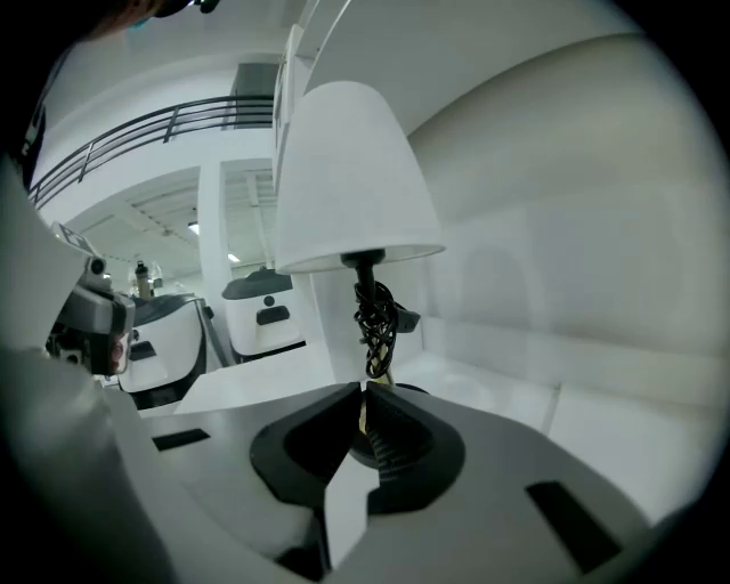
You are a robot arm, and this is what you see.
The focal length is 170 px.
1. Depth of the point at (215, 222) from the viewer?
about 117.1 cm
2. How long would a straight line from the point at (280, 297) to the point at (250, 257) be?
about 217.9 cm
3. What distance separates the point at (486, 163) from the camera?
about 20.5 cm
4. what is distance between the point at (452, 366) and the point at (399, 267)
about 22.1 cm
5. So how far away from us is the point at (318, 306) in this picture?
about 26.4 cm
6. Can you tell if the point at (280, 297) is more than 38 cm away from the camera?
yes
